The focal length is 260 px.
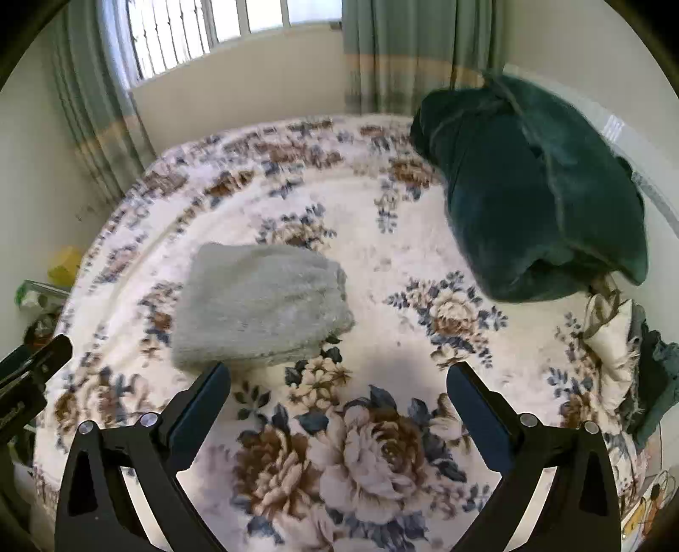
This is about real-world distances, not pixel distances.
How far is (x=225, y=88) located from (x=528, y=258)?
149.5 centimetres

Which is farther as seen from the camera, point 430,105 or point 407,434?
point 430,105

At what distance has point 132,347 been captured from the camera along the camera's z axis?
34.6 cm

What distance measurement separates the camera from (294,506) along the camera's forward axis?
0.22 meters

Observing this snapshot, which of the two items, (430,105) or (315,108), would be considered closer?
(430,105)

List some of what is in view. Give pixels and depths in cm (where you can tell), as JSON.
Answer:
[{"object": "pillow", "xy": [611, 335]}, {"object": "dark green blanket", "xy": [539, 191], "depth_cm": 30.1}]

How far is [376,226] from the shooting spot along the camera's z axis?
0.48 metres

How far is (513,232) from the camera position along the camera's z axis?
338mm

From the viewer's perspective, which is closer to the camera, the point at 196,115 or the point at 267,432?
the point at 267,432

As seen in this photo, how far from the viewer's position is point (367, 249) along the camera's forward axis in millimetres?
454

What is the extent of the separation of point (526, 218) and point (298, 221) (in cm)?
41.9

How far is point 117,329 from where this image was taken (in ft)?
1.21

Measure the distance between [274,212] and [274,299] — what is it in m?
0.25

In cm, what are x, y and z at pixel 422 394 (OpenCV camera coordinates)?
(10.8, 13.8, 30.5)

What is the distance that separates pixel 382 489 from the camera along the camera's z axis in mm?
234

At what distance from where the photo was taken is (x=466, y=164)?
44.1 centimetres

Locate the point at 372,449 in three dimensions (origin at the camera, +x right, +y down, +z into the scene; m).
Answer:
(0.041, 0.193, 0.266)

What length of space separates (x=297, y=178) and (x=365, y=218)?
228 mm
